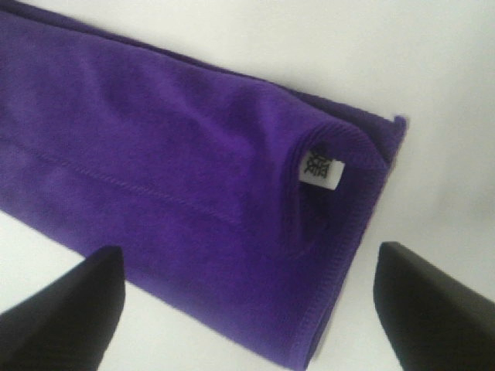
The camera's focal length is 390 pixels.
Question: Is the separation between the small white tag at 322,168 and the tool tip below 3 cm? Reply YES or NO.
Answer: NO

